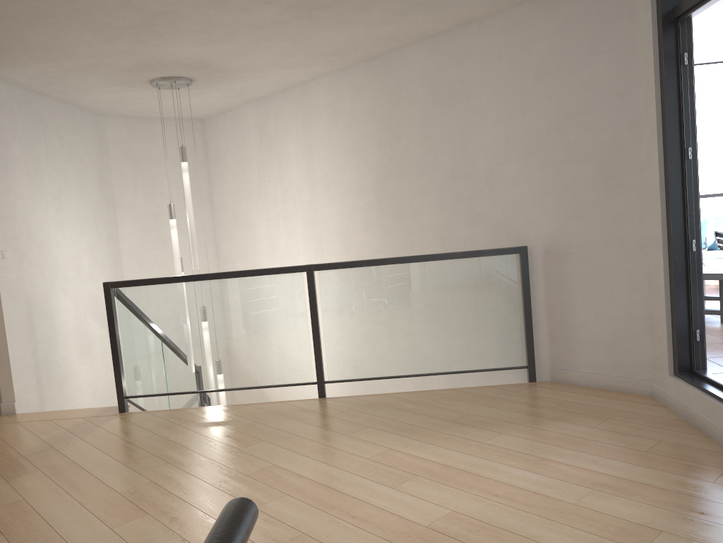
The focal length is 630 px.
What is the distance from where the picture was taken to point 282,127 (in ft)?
21.8

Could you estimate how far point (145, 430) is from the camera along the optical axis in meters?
4.27

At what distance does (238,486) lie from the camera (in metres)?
3.22

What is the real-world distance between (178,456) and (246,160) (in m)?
4.23

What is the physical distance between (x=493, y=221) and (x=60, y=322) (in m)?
3.99

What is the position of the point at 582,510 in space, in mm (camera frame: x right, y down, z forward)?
(933, 1011, 2648)

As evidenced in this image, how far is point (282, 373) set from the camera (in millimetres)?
4702

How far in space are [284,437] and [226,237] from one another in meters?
4.31

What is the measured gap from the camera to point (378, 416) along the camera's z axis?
4127 millimetres

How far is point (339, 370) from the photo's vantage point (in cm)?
468

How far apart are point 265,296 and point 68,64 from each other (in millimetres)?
2407

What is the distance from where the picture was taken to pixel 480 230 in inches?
193

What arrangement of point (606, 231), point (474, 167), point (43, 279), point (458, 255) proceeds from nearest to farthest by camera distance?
point (606, 231)
point (458, 255)
point (474, 167)
point (43, 279)

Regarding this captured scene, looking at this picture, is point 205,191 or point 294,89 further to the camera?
point 205,191

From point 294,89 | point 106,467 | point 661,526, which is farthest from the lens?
point 294,89

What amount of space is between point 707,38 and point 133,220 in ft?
22.8

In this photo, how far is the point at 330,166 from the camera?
6141 mm

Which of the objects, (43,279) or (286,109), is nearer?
(43,279)

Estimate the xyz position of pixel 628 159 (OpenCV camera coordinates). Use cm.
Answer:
(170, -71, 398)

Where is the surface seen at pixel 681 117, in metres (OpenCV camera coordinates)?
(1.83, -0.88, 3.58)

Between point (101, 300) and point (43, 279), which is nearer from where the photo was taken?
point (43, 279)

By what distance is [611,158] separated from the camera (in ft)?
13.3

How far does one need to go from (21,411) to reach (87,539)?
9.01 ft
